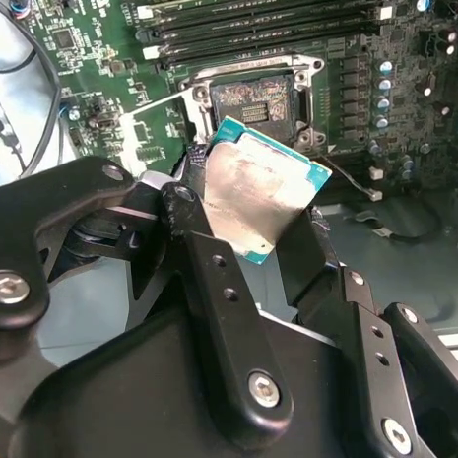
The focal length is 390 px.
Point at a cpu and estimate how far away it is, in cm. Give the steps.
Location: (258, 183)
Opposite edges: (205, 169), (293, 217)
Size in pixels = √((293 − 205)² + (217 − 169)²) = 100 px
Physical size ≈ 3.7 cm
Depth = focal length × physical size ÷ size in pixels = 390 × 3.7 ÷ 100 = 14.4 cm
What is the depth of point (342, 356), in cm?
8.7
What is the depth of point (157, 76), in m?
0.276
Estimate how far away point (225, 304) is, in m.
0.075
